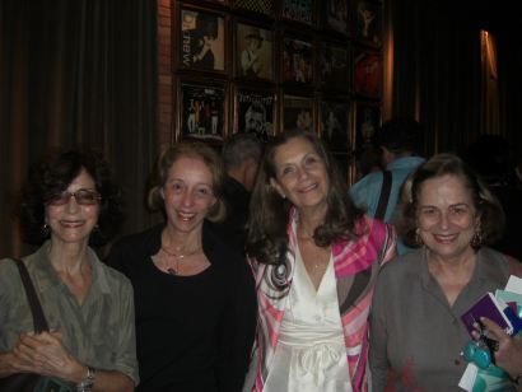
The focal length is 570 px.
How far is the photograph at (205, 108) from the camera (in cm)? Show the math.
Endpoints: (202, 85), (202, 138)
Actual size ≈ 31.6 cm
Size in pixels = 138 - 85 = 53 px
Depth = focal length * actual size / size in pixels = 570 * 31.6 / 53 = 339.8 cm
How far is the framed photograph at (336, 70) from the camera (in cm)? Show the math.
Endpoints: (333, 44), (332, 91)
Actual size ≈ 35.5 cm
Size in pixels = sqrt((333 - 332)^2 + (91 - 44)^2) = 47 px
Depth = focal length * actual size / size in pixels = 570 * 35.5 / 47 = 430.5 cm
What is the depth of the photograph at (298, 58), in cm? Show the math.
Endpoints: (298, 39), (297, 83)
Actual size ≈ 30.3 cm
Size in pixels = sqrt((298 - 297)^2 + (83 - 39)^2) = 44 px
Depth = focal length * actual size / size in pixels = 570 * 30.3 / 44 = 392.5 cm
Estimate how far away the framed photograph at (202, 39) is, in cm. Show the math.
Endpoints: (202, 11), (202, 70)
Actual size ≈ 34.4 cm
Size in pixels = 70 - 11 = 59 px
Depth = focal length * actual size / size in pixels = 570 * 34.4 / 59 = 332.3 cm
